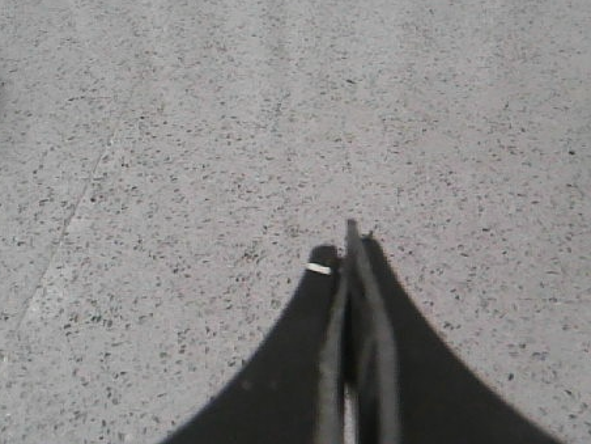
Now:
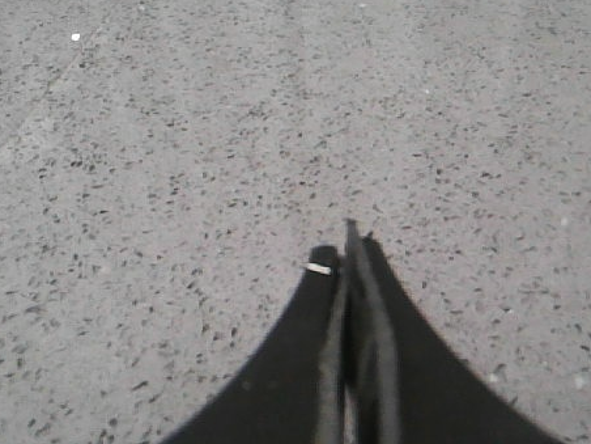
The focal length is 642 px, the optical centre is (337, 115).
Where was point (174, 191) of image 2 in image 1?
[182, 349]
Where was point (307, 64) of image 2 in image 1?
[295, 194]
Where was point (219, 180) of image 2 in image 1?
[220, 334]
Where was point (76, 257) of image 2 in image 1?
[104, 424]
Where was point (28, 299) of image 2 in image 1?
out of view
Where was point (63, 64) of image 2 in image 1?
[76, 199]
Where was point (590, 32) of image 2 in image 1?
[546, 150]
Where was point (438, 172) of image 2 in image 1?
hidden
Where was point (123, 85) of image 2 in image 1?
[131, 224]
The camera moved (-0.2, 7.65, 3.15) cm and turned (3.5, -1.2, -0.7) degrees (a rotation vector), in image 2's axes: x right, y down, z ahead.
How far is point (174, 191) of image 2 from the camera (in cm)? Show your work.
Same point in image 1: (182, 349)
Lens distortion: small
Corrected for the turn = (182, 349) rotated by (-3.5, 1.2, 0.7) degrees = (189, 391)
Shift in y = 391 - 191 = 200 px
Pixels from centre = 391 - 115 = 276 px
Depth = (focal length * move down - pixels from centre * move ahead) / shift = (642 * 7.65 - 276 * 3.15) / 200 = (4911.3 - 869.4) / 200 = 4041.9 / 200 = 20.2 cm
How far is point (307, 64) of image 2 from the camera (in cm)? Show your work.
Same point in image 1: (295, 194)
Lens distortion: small
Corrected for the turn = (295, 194) rotated by (-3.5, 1.2, 0.7) degrees = (307, 234)
Shift in y = 234 - 64 = 170 px
Pixels from centre = 234 - 115 = 119 px
Depth = (focal length * move down - pixels from centre * move ahead) / shift = (642 * 7.65 - 119 * 3.15) / 170 = (4911.3 - 374.85) / 170 = 4536.45 / 170 = 26.7 cm
